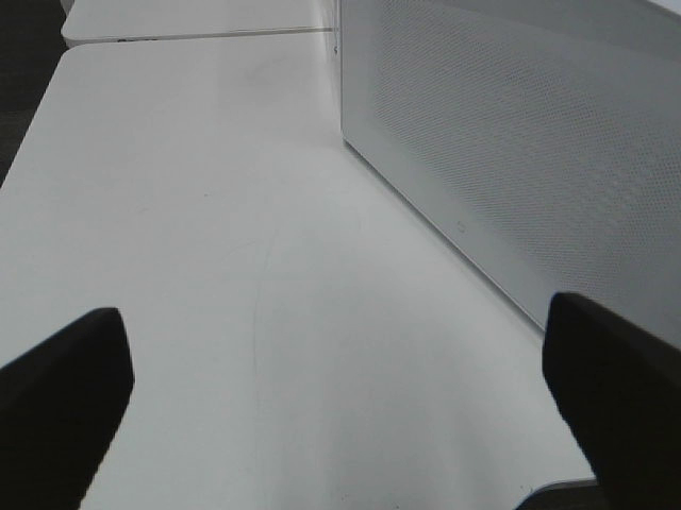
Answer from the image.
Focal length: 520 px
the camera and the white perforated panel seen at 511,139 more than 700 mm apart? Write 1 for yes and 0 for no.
0
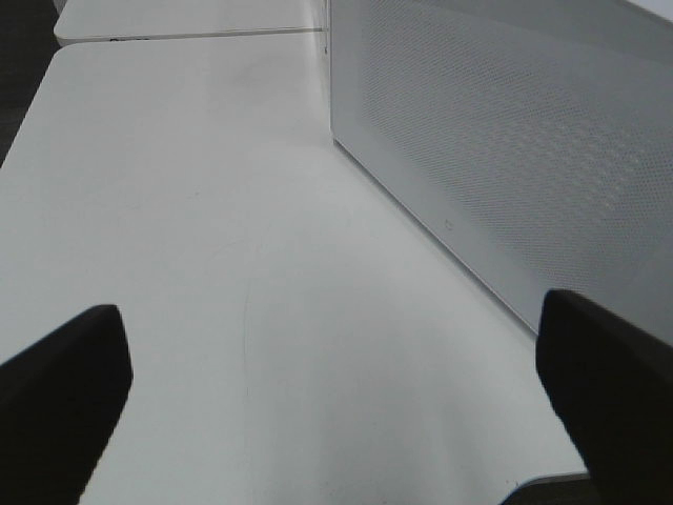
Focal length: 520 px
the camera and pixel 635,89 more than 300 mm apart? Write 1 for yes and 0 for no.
0
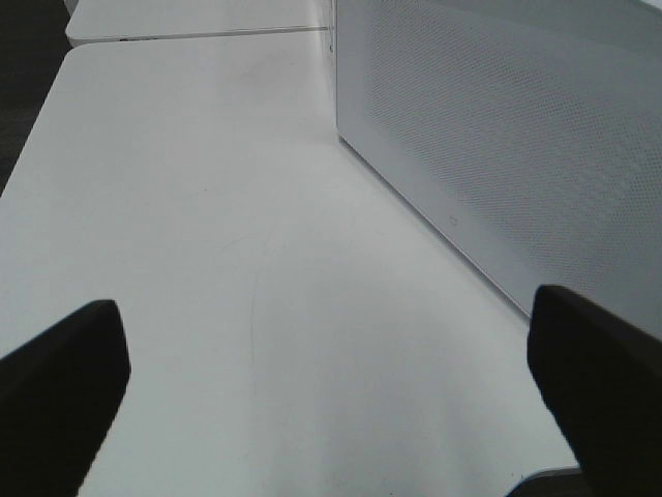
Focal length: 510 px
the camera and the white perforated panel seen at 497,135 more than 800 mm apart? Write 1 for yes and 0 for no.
0
